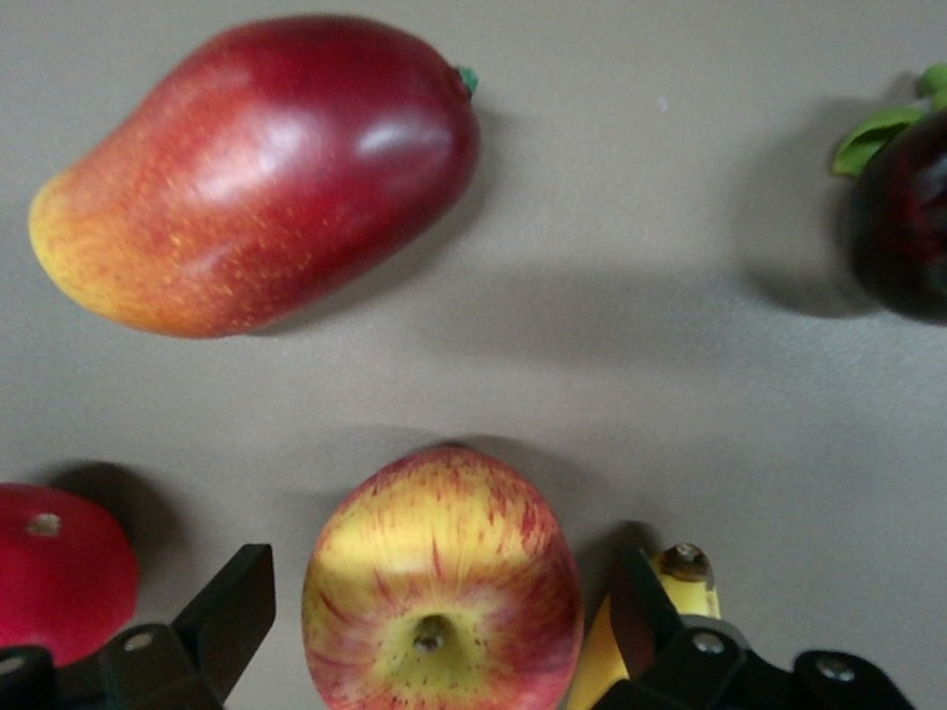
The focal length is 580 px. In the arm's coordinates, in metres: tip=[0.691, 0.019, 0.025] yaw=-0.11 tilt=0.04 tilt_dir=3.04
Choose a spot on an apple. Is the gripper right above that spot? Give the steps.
Apple: at (441, 598)
Where the gripper would land: (442, 578)
Gap right in the picture: about 0.004 m
Gap up in the picture: about 0.012 m, ignoring height (the point only appears below the landing spot because of the viewpoint)
Picture right, in the arm's axes = (cos(yaw), sin(yaw)) = (cos(-0.11), sin(-0.11)) = (0.994, -0.110)
Picture up, in the arm's axes = (-sin(yaw), cos(yaw)) = (0.110, 0.994)
Move = gap right * picture right + gap up * picture up = 0.004 * (0.994, -0.110) + 0.012 * (0.110, 0.994) = (0.005, 0.011) m
Target = tip + move = (0.691, 0.019) + (0.005, 0.011) = (0.696, 0.030) m
Distance to move = sqrt(0.005^2 + 0.011^2) = 0.012 m
Lined up (within 0.02 m)? 0.012 < 0.02, so yes
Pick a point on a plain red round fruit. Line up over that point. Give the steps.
Plain red round fruit: at (67, 558)
Where the gripper would land: (442, 578)
Gap right in the picture: about -0.103 m
Gap up in the picture: about 0.011 m
Picture right, in the arm's axes = (cos(yaw), sin(yaw)) = (cos(-0.11), sin(-0.11)) = (0.994, -0.110)
Picture up, in the arm's axes = (-sin(yaw), cos(yaw)) = (0.110, 0.994)
Move = gap right * picture right + gap up * picture up = -0.103 * (0.994, -0.110) + 0.011 * (0.110, 0.994) = (-0.101, 0.022) m
Target = tip + move = (0.691, 0.019) + (-0.101, 0.022) = (0.590, 0.041) m
Distance to move = sqrt((-0.101)^2 + 0.022^2) = 0.103 m
Lined up to begin with (within 0.02 m)? 0.103 >= 0.02, so no
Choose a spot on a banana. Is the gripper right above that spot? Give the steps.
Banana: at (682, 568)
Where the gripper would land: (442, 578)
Gap right in the picture: about 0.069 m
Gap up in the picture: about 0.000 m
Picture right, in the arm's axes = (cos(yaw), sin(yaw)) = (cos(-0.11), sin(-0.11)) = (0.994, -0.110)
Picture up, in the arm's axes = (-sin(yaw), cos(yaw)) = (0.110, 0.994)
Move = gap right * picture right + gap up * picture up = 0.069 * (0.994, -0.110) + 0.000 * (0.110, 0.994) = (0.069, -0.008) m
Target = tip + move = (0.691, 0.019) + (0.069, -0.008) = (0.760, 0.011) m
Distance to move = sqrt(0.069^2 + (-0.008)^2) = 0.069 m
Lined up (within 0.02 m)? 0.069 >= 0.02, so no
